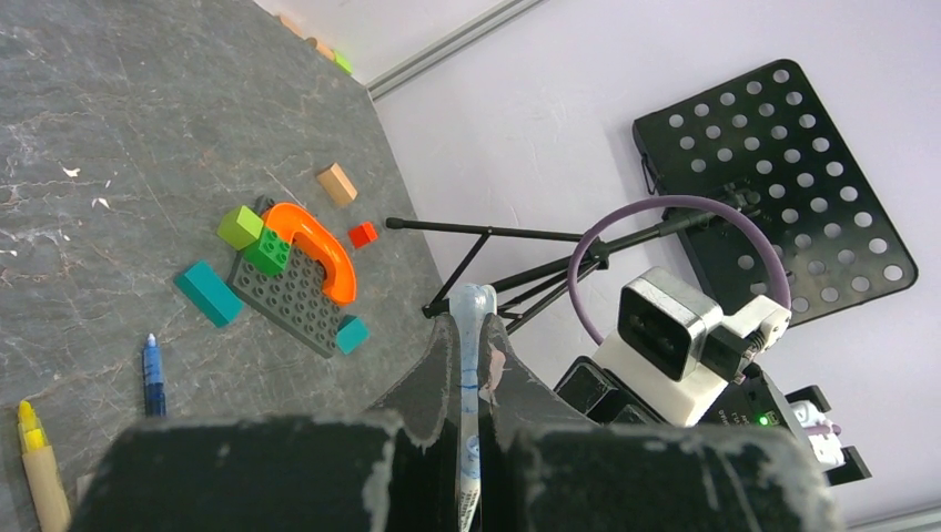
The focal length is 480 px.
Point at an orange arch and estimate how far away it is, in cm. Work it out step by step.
Pixel: (289, 221)
Edge pixels: (276, 204), (355, 295)
Apparent span = √((355 - 276)² + (295 - 204)²) = 121 px
Physical span ≈ 12.6 cm
Depth = focal length × physical span / apparent span = 480 × 12.6 / 121 = 50.0 cm
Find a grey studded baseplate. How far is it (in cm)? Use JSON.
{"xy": [285, 296], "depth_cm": 44.4}
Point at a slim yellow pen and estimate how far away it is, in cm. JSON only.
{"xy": [40, 466], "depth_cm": 23.2}
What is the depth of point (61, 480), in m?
0.240
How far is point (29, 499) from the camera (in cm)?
23.1
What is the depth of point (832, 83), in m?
0.746
